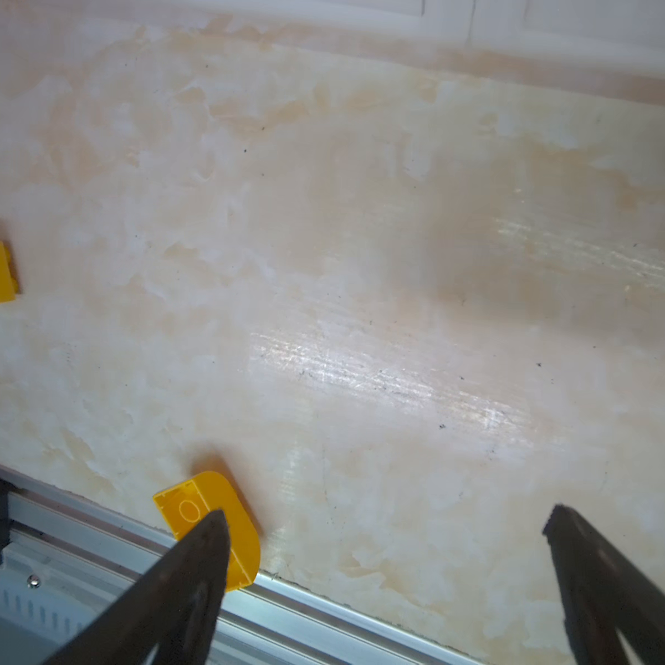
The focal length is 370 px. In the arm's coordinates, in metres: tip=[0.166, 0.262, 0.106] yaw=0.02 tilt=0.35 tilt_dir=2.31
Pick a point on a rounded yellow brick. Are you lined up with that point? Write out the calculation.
Rounded yellow brick: at (191, 506)
Spot straight below the gripper: (427, 387)
Error right in the image ≈ -0.124 m
Error up in the image ≈ -0.066 m
Image right, in the arm's axes = (cos(yaw), sin(yaw)) = (cos(0.02), sin(0.02)) = (1.000, 0.020)
Image up, in the arm's axes = (-sin(yaw), cos(yaw)) = (-0.020, 1.000)
Move = error right × image right + error up × image up = -0.124 × (1.000, 0.020) + (-0.066) × (-0.020, 1.000) = (-0.123, -0.068) m
Target = tip + move = (0.166, 0.262) + (-0.123, -0.068) = (0.043, 0.194) m
Length of the move = √((-0.123)² + (-0.068)²) = 0.141 m
Lined up (within 0.02 m)? 0.141 ≥ 0.02, so no
